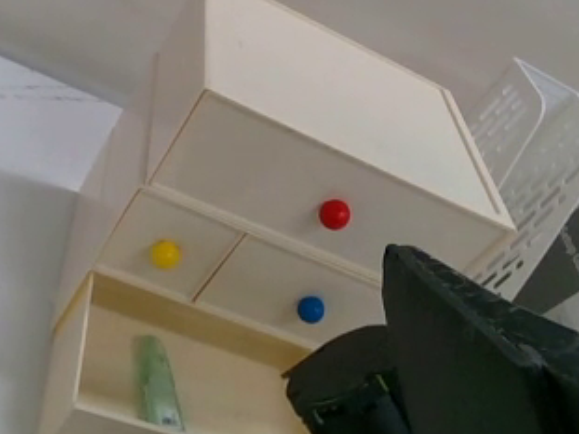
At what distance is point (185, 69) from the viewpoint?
446mm

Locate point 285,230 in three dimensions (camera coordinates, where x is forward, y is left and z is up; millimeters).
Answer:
(467, 3, -8)

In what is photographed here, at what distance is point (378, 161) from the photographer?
17.56 inches

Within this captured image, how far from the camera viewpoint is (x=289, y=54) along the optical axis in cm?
48.7

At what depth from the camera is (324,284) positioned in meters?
0.50

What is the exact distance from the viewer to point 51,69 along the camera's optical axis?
2.434ft

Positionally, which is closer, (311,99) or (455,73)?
(311,99)

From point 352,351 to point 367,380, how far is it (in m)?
0.03

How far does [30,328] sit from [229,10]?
26.6cm

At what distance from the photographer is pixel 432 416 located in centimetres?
12.2

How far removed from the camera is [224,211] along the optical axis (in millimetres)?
451

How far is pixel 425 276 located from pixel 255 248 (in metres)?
0.35

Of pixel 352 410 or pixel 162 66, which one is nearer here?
pixel 352 410

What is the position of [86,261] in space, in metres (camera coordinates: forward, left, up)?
(0.488, 0.139, -0.031)

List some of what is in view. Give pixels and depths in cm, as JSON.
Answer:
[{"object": "drawer box", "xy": [317, 125], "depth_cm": 43.5}, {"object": "green stick", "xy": [151, 380], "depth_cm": 52.8}]

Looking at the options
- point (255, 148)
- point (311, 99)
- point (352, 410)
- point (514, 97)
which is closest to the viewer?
point (352, 410)

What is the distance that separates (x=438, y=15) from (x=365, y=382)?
0.56 metres

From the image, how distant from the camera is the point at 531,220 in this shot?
0.71 meters
